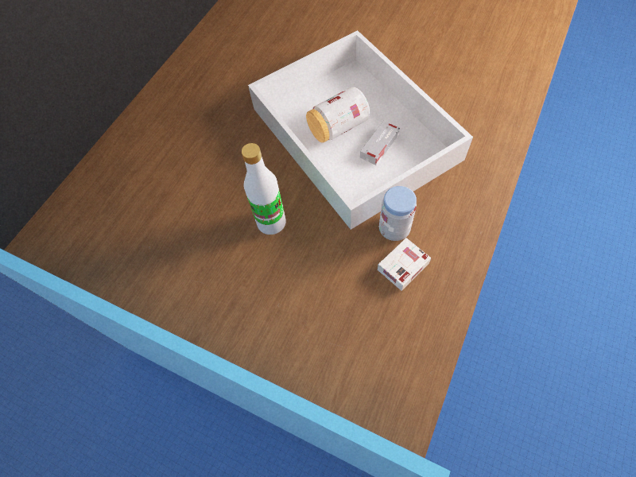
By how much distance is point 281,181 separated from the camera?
0.989m

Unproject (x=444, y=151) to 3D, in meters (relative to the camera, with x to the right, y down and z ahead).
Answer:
(0.251, -0.173, 0.911)

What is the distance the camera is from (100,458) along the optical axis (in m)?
1.381

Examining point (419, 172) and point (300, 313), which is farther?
point (419, 172)

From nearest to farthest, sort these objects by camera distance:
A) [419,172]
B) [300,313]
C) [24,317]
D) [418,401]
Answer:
[418,401] → [300,313] → [419,172] → [24,317]

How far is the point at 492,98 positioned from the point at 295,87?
0.464 metres

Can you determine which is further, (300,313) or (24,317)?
(24,317)

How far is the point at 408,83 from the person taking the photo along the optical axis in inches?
39.49

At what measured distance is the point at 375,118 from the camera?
1.053 metres

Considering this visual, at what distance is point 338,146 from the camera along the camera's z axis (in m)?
1.022

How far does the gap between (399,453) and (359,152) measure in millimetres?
637

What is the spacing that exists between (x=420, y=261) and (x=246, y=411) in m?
0.857

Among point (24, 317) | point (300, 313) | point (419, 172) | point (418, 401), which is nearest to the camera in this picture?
point (418, 401)

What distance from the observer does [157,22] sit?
111.1 cm

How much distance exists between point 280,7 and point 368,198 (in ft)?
2.339

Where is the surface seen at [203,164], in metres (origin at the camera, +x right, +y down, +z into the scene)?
(-0.255, -0.166, 1.023)

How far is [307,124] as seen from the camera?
3.468ft

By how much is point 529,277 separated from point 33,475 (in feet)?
5.546

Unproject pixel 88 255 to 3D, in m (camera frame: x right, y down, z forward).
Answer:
(-0.466, 0.035, 0.930)

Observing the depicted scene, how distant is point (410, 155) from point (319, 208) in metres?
0.236

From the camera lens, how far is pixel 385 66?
1045mm

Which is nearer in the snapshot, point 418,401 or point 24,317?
point 418,401

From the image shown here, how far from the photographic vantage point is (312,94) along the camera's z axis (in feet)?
3.610
